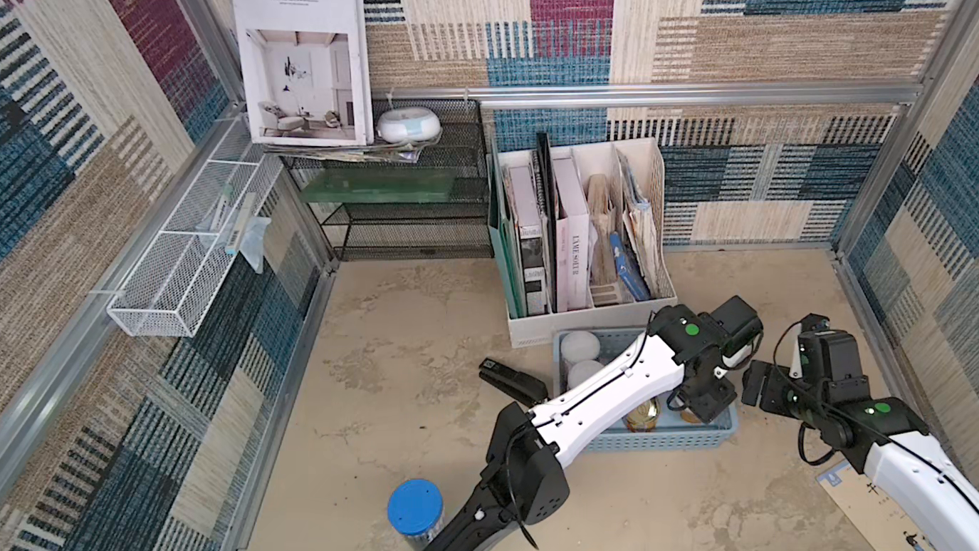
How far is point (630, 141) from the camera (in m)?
1.059
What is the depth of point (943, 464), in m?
0.521
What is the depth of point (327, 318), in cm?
112.0
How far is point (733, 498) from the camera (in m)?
0.880
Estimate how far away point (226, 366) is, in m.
0.905
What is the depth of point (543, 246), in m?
0.935
